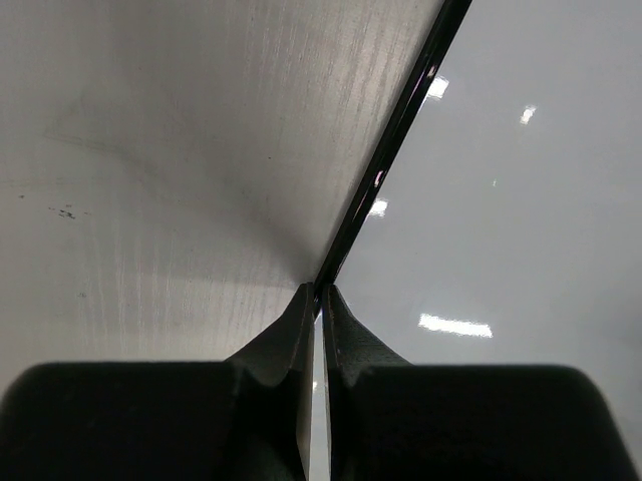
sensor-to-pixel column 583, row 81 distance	123 mm
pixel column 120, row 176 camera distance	119 mm
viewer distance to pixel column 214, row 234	134 mm
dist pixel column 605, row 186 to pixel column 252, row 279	137 mm
